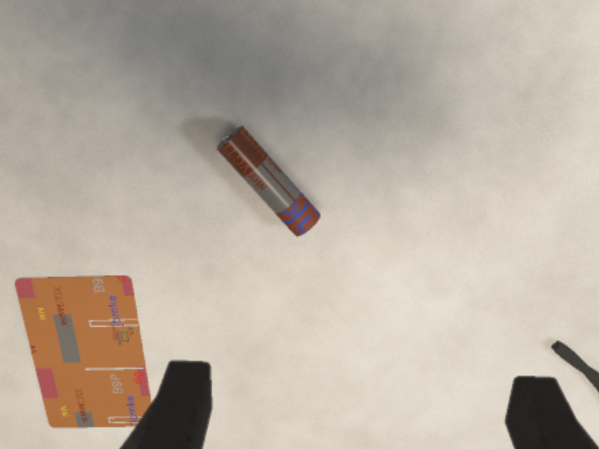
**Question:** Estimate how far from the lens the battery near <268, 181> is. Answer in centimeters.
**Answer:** 25.1

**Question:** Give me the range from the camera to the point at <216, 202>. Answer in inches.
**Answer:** 10.6

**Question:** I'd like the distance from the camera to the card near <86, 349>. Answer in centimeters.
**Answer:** 30.0

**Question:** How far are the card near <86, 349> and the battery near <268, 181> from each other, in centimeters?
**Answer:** 12.8

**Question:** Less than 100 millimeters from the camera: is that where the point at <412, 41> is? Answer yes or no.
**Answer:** no

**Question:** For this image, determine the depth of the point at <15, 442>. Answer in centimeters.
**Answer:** 32.4

